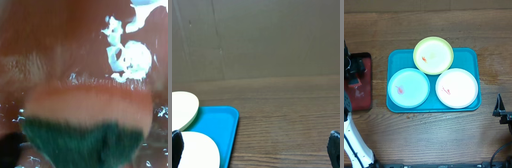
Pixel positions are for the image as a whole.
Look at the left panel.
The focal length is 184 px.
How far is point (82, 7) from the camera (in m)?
0.06
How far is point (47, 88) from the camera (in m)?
0.07
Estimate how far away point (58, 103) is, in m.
0.07
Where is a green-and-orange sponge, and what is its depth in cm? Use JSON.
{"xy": [87, 120], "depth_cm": 7.5}
